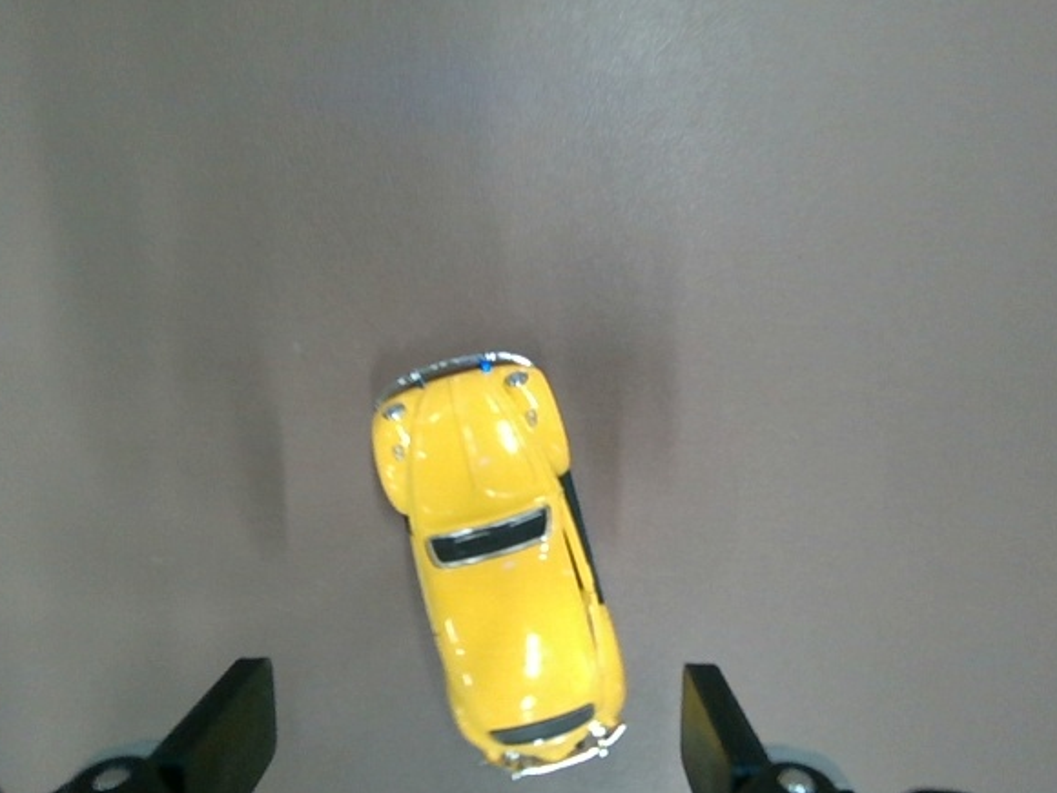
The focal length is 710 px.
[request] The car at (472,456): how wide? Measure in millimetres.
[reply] approx. 40 mm
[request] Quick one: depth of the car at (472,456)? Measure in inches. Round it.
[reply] approx. 6 in
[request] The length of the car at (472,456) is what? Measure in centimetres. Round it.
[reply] approx. 10 cm
